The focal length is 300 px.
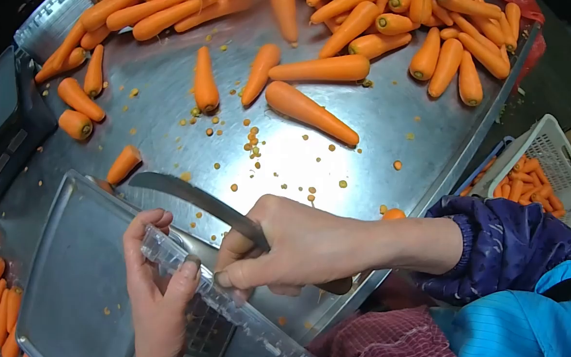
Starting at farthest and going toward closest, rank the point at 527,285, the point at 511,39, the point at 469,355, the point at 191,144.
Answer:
the point at 511,39 → the point at 191,144 → the point at 527,285 → the point at 469,355

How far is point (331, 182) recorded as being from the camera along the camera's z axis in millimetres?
495

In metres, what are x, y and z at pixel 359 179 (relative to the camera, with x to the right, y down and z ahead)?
(0.124, 0.000, 0.497)

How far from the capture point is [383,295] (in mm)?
428

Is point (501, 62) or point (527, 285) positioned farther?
point (501, 62)

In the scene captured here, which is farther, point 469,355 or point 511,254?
point 511,254

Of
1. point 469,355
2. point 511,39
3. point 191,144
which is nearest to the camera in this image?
point 469,355

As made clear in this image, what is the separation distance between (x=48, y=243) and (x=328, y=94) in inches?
21.47

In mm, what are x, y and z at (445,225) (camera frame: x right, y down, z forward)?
(120, 32, 199)

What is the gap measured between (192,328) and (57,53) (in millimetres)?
639

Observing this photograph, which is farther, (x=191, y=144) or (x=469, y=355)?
(x=191, y=144)

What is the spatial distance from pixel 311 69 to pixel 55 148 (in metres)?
0.553

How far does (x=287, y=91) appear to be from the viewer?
1.603 ft

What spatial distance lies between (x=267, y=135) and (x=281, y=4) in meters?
0.309

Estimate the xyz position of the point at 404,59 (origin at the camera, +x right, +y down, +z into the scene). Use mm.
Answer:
(251, -263, 571)

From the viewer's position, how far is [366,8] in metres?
0.505

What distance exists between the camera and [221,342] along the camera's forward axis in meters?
0.395

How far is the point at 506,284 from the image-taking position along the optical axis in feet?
0.595

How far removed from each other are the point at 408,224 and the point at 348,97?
0.389 meters

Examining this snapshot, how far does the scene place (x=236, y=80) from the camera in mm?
538

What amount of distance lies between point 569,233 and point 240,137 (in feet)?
1.586

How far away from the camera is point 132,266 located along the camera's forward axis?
0.213m

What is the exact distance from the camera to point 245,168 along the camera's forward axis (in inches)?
19.56
